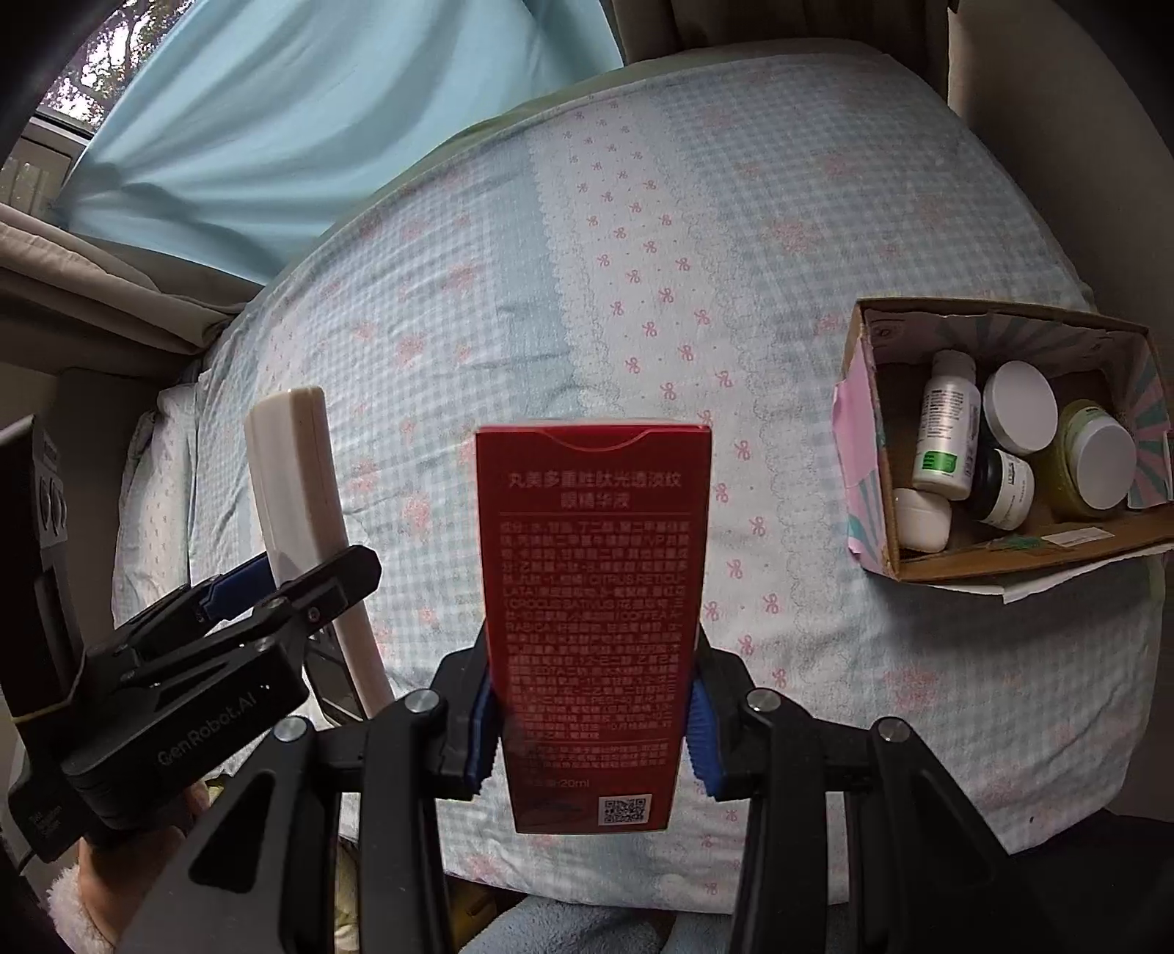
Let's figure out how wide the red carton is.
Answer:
Somewhere near 1.6 inches.
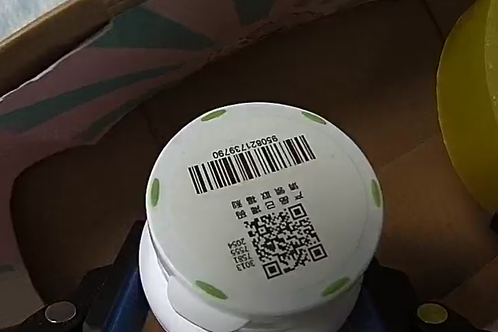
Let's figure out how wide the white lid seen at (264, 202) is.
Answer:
Somewhere near 1.5 inches.
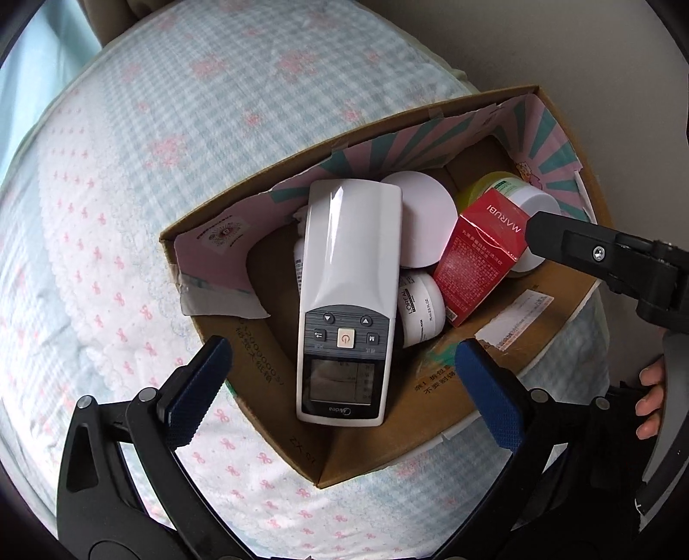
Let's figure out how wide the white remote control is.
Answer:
Somewhere near 2.2 inches.
